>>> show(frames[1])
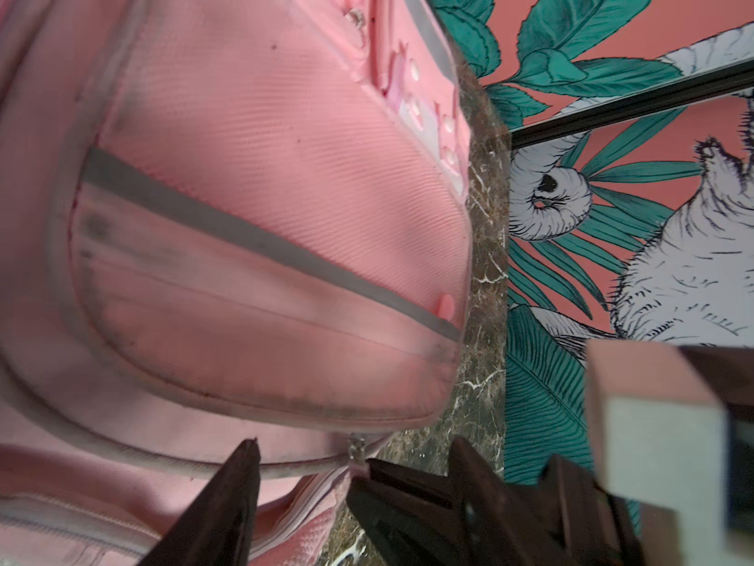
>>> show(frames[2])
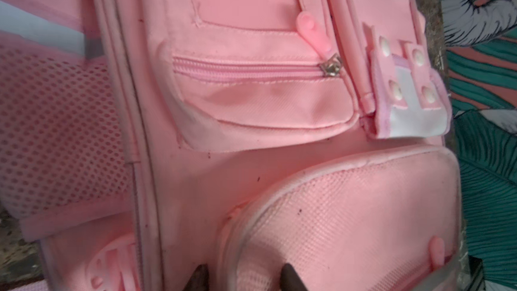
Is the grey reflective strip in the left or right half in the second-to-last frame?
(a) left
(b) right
(a) left
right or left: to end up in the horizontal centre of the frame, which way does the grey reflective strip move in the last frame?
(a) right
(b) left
(a) right
